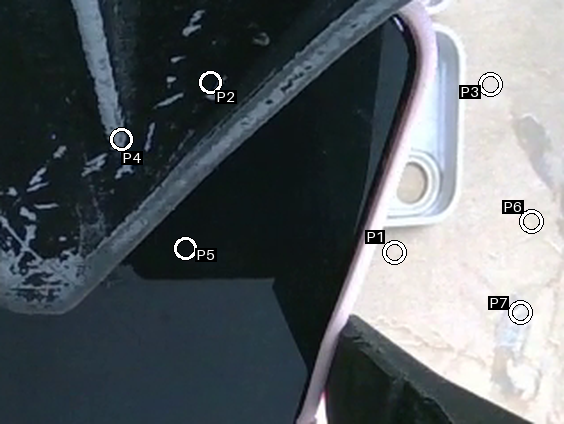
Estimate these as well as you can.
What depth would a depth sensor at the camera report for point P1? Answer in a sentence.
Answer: The depth is 31.7 centimeters.
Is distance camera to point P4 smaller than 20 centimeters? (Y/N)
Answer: Y
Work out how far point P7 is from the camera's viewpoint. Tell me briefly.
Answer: Close to 34.5 centimeters.
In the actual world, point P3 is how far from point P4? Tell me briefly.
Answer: 25.7 centimeters
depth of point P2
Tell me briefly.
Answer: Close to 9.3 centimeters.
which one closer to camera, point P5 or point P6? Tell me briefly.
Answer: Closer: point P5
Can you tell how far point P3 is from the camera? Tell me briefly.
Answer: About 32.9 centimeters from the camera.
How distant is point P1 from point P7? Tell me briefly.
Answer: ~6.7 centimeters
